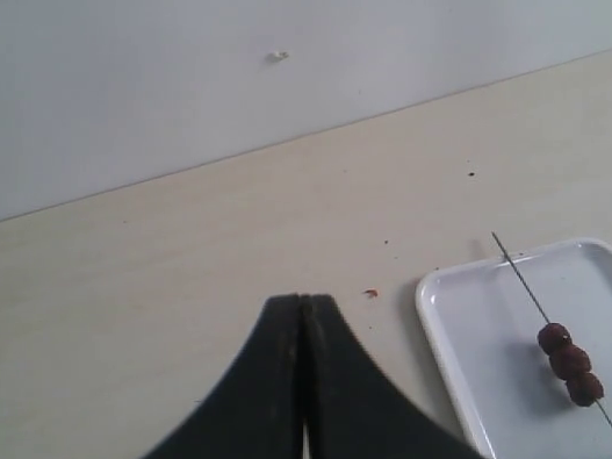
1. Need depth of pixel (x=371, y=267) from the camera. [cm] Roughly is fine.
55 cm
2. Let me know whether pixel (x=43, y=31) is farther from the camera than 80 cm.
No
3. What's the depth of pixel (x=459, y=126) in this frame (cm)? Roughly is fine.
64 cm
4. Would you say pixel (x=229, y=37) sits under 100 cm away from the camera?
Yes
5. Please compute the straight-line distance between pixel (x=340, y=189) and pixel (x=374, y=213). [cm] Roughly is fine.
4 cm
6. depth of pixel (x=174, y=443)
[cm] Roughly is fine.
7 cm
